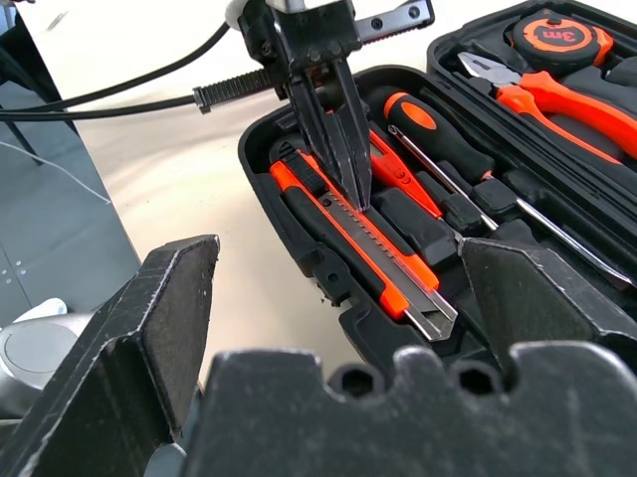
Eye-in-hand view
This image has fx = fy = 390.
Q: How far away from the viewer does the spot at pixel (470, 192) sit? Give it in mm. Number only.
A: 217
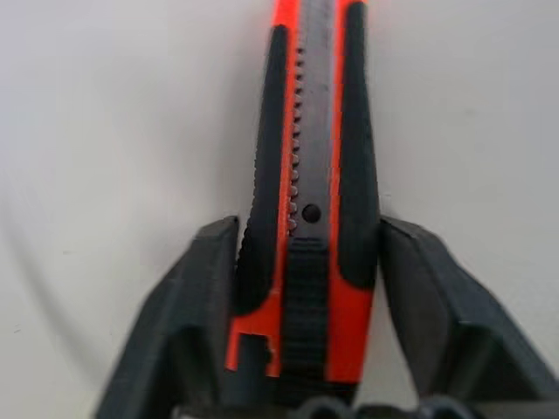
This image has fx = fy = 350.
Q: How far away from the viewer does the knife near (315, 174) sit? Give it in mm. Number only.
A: 93
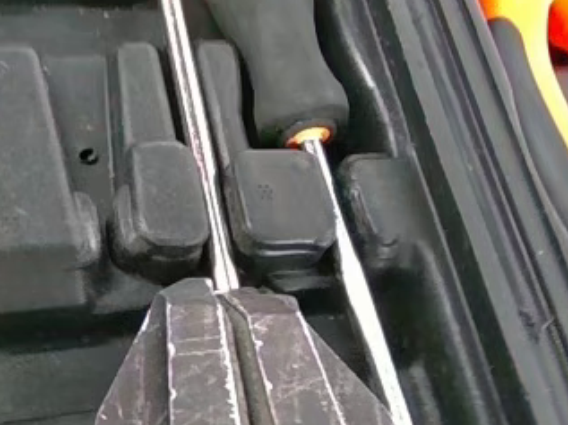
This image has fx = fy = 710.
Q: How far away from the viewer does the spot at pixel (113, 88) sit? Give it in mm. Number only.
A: 135
